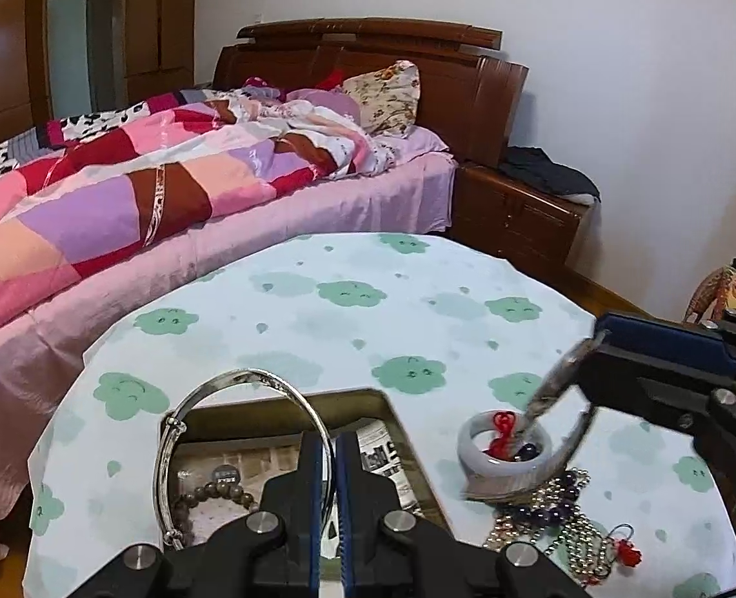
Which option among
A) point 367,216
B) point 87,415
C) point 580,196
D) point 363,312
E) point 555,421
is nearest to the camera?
point 87,415

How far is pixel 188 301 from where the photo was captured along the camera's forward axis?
0.368 metres

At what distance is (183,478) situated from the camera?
0.711 ft

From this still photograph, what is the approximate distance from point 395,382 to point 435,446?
0.068 m

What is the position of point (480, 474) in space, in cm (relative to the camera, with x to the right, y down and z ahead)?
(7.9, 11.6, 24.2)

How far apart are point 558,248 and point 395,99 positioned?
880 millimetres

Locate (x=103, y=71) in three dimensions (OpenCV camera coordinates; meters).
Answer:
(-2.135, -2.031, 2.401)

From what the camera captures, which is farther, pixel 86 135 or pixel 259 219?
pixel 86 135

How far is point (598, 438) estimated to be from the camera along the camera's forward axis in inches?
11.46

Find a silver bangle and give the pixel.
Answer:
[249,386]

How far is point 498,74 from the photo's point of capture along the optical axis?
1.394 meters

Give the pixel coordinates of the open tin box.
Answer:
(398, 448)

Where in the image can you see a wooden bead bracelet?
(217, 493)

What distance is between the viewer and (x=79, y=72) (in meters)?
2.473

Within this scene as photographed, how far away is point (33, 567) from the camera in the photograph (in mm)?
136

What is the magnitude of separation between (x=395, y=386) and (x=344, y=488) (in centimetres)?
23.6

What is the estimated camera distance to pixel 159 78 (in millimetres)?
2552

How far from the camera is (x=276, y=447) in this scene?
0.254 meters

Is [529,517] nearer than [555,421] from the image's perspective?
Yes

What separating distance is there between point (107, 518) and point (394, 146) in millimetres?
1453
